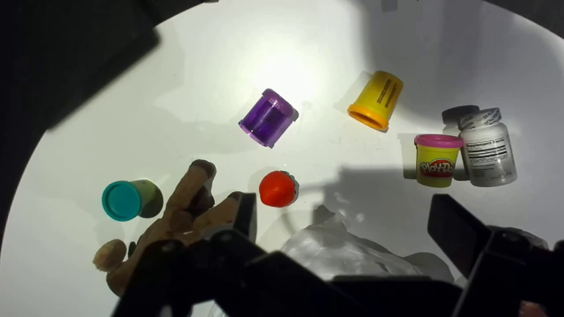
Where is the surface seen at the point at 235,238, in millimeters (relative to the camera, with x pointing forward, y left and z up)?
(114, 17, -28)

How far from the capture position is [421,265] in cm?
39.6

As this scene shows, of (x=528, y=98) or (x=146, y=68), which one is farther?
(x=146, y=68)

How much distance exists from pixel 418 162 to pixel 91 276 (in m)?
0.492

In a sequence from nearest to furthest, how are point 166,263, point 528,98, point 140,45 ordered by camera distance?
point 166,263 → point 528,98 → point 140,45

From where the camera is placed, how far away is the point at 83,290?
493 millimetres

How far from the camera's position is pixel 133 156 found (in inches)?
17.93

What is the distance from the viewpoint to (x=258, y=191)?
437mm

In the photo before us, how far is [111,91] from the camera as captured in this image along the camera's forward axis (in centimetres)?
44.9

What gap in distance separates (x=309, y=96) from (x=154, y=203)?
260 millimetres

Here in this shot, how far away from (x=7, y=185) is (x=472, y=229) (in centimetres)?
60.9

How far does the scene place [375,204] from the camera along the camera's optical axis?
419 millimetres

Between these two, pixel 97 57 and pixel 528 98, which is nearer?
pixel 528 98

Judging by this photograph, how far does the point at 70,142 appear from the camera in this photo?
46.7 cm

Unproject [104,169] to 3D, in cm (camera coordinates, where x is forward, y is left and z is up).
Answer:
(46.4, 25.7, -1.3)

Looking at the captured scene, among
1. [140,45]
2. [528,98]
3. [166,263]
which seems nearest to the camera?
[166,263]

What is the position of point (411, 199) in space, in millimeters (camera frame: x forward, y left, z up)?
(412, -163, -50)

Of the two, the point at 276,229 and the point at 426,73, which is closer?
the point at 426,73

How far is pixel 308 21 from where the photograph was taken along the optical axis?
40.2 cm

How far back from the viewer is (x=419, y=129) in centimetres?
40.0

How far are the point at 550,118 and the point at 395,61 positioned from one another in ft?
0.628

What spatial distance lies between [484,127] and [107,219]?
507 mm

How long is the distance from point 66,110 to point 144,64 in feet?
0.453
